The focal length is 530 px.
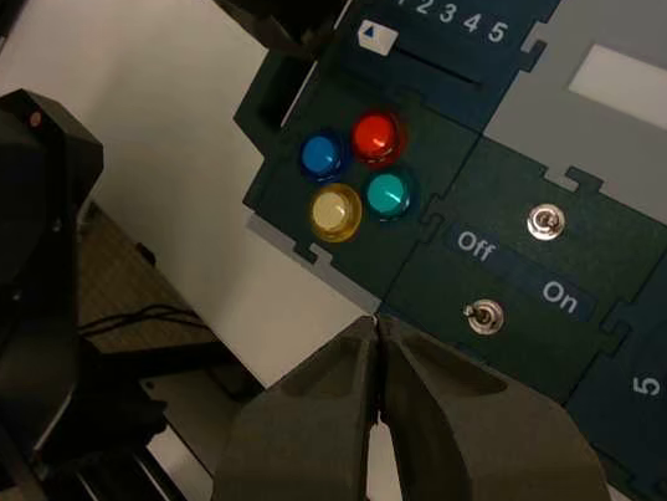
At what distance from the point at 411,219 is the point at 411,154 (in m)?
0.035

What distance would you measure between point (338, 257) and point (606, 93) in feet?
0.515

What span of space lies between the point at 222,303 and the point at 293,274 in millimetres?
69

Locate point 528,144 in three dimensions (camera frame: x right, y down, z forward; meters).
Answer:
(0.096, -0.052, 0.256)

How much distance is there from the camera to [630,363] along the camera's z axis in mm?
228

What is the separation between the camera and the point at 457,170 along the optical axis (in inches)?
10.65

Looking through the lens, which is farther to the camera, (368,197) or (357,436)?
(368,197)

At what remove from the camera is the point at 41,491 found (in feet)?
1.173

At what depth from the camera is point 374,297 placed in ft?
0.932

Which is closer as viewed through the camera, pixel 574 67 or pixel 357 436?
pixel 357 436

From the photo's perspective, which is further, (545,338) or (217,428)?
(217,428)

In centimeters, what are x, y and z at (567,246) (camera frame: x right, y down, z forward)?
(11.0, -0.2, 24.4)

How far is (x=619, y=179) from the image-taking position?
0.778ft

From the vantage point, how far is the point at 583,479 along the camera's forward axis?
69mm

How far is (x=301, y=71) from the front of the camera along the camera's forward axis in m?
0.322

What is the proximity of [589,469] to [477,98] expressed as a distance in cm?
23.0

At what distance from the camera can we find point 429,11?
28.5cm
